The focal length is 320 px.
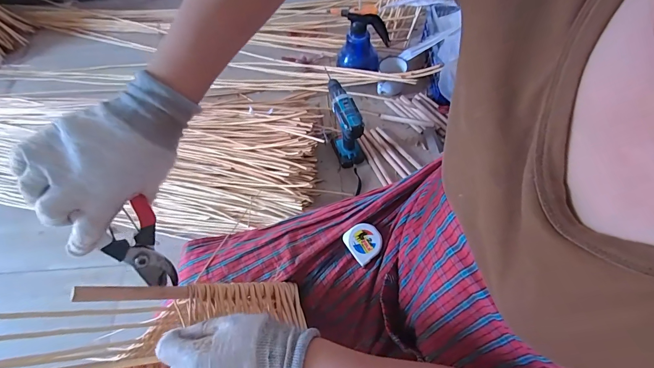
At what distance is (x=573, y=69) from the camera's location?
0.185 metres

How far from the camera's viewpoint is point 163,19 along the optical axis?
1.266m

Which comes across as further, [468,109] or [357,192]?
[357,192]

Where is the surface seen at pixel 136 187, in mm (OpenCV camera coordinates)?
(-177, 4, 300)

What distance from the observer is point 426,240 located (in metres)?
0.390

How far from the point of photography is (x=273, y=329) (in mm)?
300

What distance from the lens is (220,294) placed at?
1.309 ft

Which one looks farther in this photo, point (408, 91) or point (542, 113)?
point (408, 91)

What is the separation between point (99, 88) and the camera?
44.18 inches

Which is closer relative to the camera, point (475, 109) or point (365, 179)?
point (475, 109)

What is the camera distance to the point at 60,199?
0.267m

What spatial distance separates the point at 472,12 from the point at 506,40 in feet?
0.109

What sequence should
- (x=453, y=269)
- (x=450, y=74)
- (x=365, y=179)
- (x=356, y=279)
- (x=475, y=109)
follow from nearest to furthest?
(x=475, y=109) → (x=453, y=269) → (x=356, y=279) → (x=450, y=74) → (x=365, y=179)

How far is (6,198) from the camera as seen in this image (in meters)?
0.936

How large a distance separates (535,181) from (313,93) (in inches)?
37.94

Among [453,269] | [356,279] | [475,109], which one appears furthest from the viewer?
[356,279]

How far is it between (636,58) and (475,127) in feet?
0.305

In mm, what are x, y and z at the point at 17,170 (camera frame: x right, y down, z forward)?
(-257, -11, 267)

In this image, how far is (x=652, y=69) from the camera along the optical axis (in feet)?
0.511

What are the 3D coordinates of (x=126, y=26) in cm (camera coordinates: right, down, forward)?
(-77.5, -60.8, 124.4)

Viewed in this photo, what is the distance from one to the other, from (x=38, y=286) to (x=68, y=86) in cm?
68.2

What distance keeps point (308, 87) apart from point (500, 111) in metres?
0.926

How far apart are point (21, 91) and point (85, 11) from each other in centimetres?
40.7
